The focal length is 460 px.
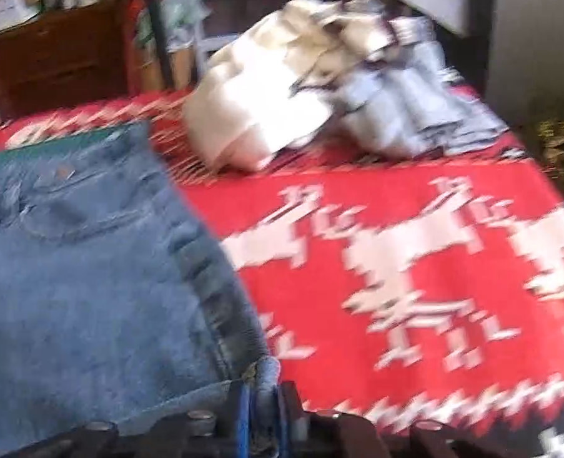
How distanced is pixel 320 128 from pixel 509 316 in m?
0.22

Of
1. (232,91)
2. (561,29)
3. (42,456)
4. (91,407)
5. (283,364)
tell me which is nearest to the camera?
(42,456)

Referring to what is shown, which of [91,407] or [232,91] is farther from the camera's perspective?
[232,91]

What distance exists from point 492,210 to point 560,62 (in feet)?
4.22

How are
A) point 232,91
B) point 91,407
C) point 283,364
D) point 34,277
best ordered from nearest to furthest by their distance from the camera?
point 91,407, point 283,364, point 34,277, point 232,91

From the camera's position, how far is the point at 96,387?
0.19 metres

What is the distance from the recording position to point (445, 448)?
78mm

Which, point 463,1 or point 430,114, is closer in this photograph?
point 430,114

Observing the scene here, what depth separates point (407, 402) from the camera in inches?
8.04

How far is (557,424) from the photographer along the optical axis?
0.18m

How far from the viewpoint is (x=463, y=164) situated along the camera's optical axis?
1.171 ft

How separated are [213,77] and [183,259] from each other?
0.567 feet

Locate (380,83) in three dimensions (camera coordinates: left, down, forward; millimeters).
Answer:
(-83, -124, 374)

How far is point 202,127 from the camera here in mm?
371

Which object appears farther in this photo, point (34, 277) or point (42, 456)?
point (34, 277)

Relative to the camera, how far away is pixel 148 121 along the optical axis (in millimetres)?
473

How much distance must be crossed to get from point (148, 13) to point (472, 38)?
0.94m

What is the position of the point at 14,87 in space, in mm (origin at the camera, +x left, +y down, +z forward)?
(968, -548, 1447)

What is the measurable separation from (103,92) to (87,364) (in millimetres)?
1472

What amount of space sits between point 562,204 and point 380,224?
0.492 feet

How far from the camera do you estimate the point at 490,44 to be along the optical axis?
1205mm

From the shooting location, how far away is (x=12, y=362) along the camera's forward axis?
22.0cm

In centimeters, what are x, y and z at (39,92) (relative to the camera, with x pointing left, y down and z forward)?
(86.2, -51.8, 146.5)
